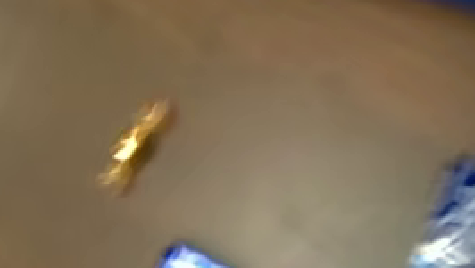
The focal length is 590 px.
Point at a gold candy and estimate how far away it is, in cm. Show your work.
Pixel: (134, 143)
Edge pixels: (108, 188), (163, 100)
Apparent size = √((163 − 108)² + (188 − 100)²) = 104 px
True size ≈ 6.1 cm
Depth = focal length × true size ÷ apparent size = 590 × 6.1 ÷ 104 = 34.6 cm
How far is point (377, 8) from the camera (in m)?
0.33
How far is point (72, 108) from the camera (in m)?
0.37
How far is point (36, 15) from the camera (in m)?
0.40
